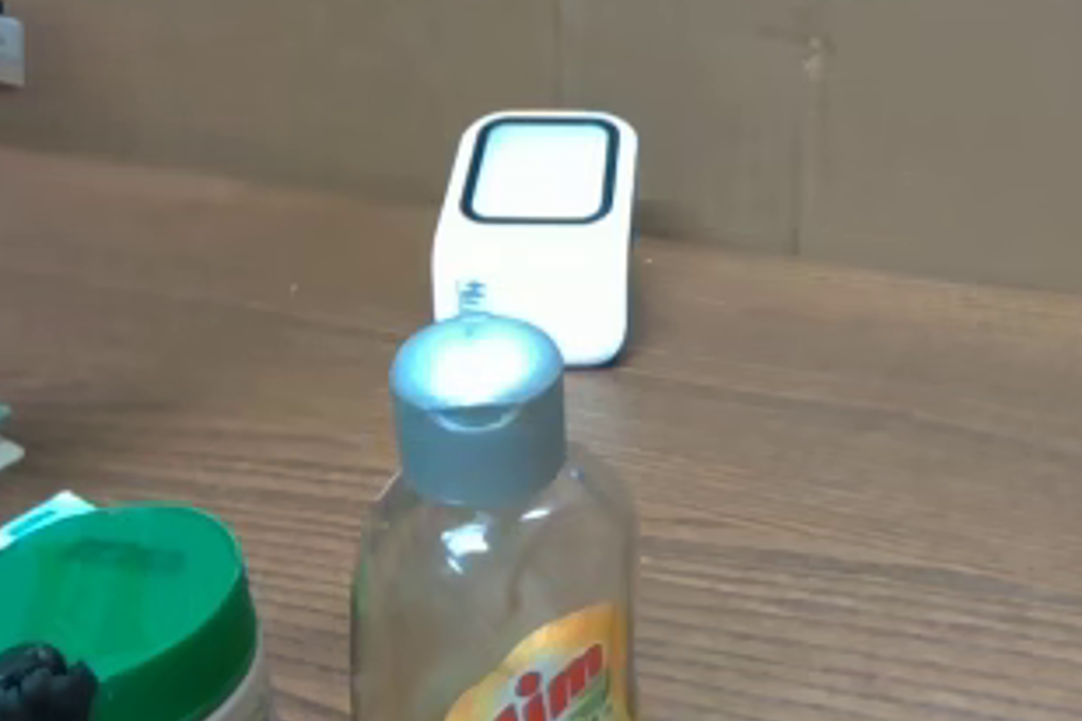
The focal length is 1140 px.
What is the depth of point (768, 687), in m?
0.348
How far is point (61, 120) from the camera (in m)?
0.826
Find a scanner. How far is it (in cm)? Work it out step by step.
Location: (541, 232)
Edges: (436, 232), (632, 240)
Span in the image = sqrt((632 - 436)^2 + (240 - 232)^2) = 196 px
True span: about 9.0 cm
Depth = focal length * true span / span in the image = 1140 * 9.0 / 196 = 52.3 cm
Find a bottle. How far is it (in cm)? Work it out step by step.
Location: (505, 649)
Edges: (351, 614), (635, 604)
Span in the image = sqrt((635 - 351)^2 + (614 - 604)^2) = 284 px
True span: about 5.5 cm
Depth = focal length * true span / span in the image = 1140 * 5.5 / 284 = 22.1 cm
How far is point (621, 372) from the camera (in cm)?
53.0
